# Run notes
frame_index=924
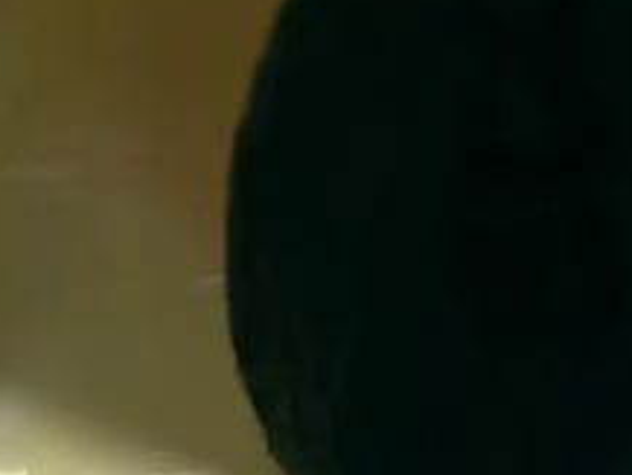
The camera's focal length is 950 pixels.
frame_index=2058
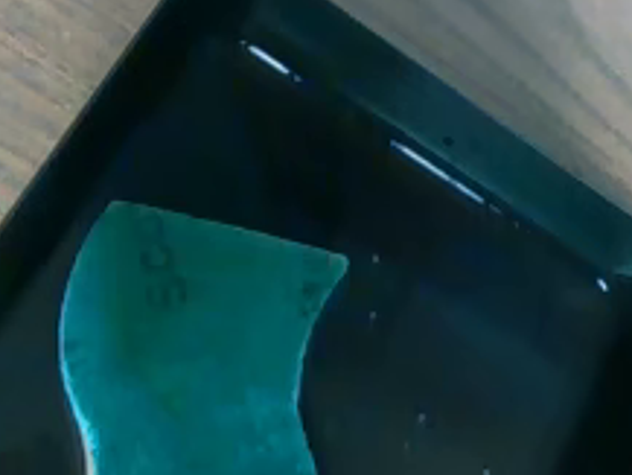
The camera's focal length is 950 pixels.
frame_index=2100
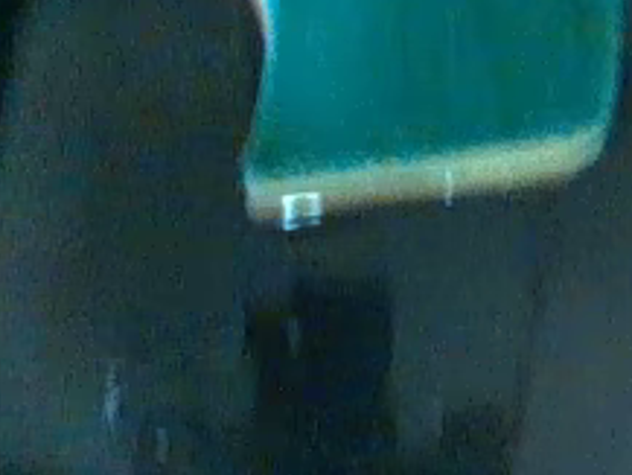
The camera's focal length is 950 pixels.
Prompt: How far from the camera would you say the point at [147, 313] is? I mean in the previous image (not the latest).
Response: Approximately 25.1 cm.

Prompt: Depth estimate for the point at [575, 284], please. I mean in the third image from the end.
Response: Maybe 6.8 cm.

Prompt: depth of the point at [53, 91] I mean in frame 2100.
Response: Estimated at 19.6 cm.

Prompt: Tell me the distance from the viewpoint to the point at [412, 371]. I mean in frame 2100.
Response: Its depth is about 19.2 cm.

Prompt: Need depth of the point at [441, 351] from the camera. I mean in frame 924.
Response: Somewhere near 7.1 cm.

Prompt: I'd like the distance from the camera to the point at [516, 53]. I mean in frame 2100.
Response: About 16.8 cm from the camera.

